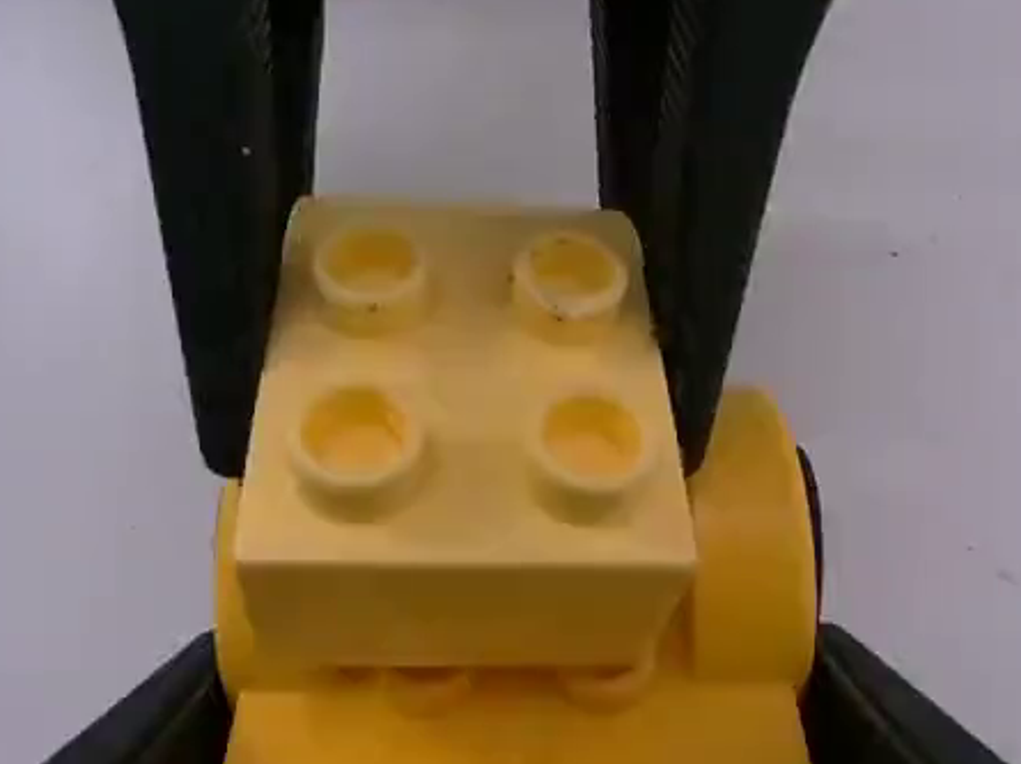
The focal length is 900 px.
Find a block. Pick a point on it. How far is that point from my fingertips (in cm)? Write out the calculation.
Where the fingertips would meet: at (530, 680), depth ≈ 9.5 cm
Block: at (462, 499), depth ≈ 7.0 cm
Forward = object depth − fingertip depth = 7.0 − 9.5 = -2.5 cm
Right of the fingertips ≈ -0.5 cm
Down from the fingertips ≈ -2.3 cm
Straight-line distance = √(forward² + right² + down²) = √((-2.5)² + (-0.5)² + (-2.3)²) = 3.4 cm
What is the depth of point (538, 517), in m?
0.069
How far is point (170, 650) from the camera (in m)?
0.109
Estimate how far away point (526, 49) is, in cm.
21.6
